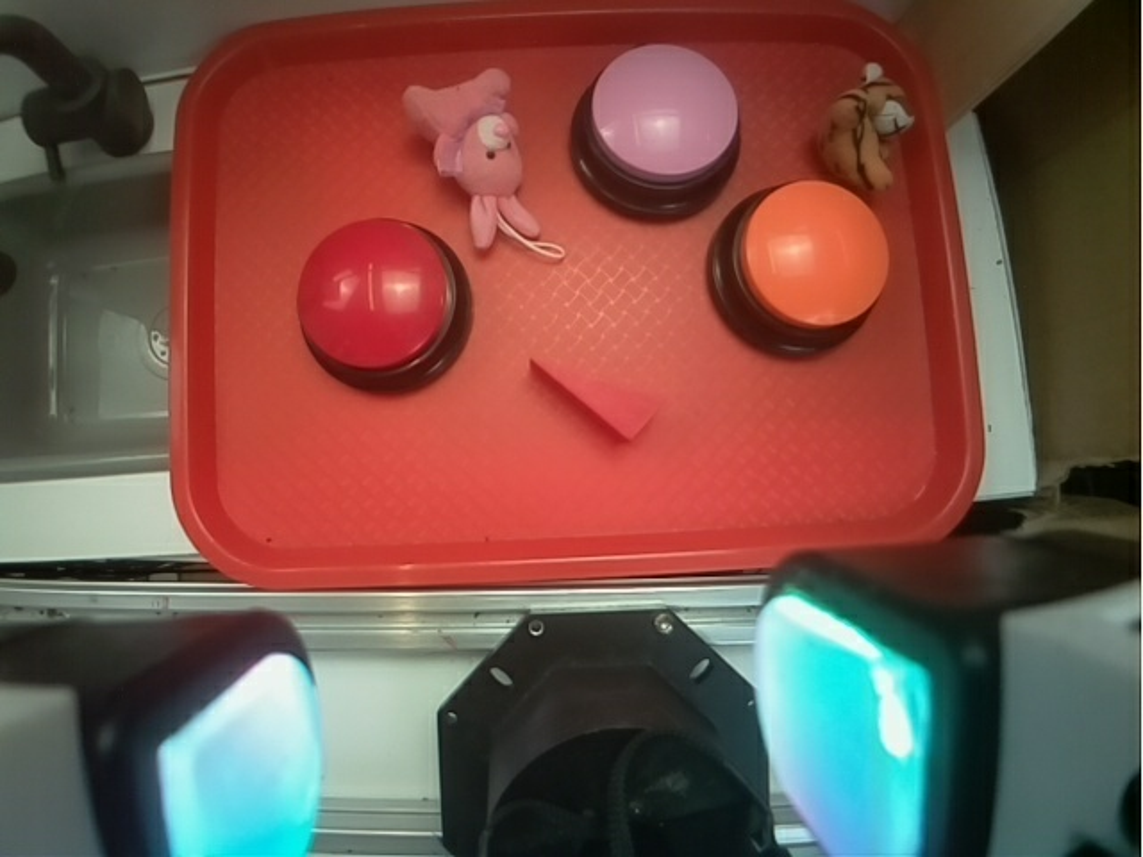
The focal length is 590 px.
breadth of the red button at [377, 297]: 0.083 m.
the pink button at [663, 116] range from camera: 0.276 m.
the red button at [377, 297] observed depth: 0.271 m.
